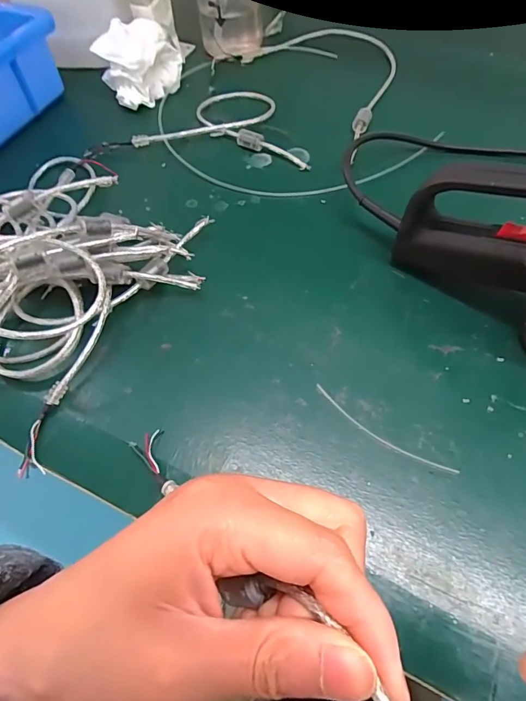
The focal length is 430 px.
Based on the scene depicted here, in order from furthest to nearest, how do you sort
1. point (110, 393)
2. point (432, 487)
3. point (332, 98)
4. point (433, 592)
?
point (332, 98) > point (110, 393) > point (432, 487) > point (433, 592)

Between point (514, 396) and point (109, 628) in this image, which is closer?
point (109, 628)

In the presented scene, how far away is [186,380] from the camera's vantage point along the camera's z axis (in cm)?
32.0

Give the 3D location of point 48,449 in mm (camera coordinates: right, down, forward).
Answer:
(-148, 68, 295)

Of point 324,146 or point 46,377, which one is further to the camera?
point 324,146

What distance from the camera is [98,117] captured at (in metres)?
0.49

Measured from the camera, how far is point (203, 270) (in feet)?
1.21

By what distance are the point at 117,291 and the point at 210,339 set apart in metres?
0.09

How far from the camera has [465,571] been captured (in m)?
0.25

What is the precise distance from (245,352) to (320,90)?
34.3cm

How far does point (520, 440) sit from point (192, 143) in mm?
406

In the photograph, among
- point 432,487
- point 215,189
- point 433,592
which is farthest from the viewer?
point 215,189

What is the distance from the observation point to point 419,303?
1.141 feet

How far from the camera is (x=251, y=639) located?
0.391 feet

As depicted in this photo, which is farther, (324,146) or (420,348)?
(324,146)

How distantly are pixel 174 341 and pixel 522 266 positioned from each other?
9.99 inches

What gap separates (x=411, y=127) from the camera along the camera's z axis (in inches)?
19.42

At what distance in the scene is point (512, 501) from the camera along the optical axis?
10.64 inches

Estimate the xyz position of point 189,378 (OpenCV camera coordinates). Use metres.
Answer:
(-0.055, 0.021, 0.321)

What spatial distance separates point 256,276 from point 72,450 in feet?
0.64

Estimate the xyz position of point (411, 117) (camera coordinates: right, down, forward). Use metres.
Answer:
(0.171, -0.269, 0.494)

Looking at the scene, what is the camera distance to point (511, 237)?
0.943 ft

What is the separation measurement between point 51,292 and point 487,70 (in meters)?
0.54
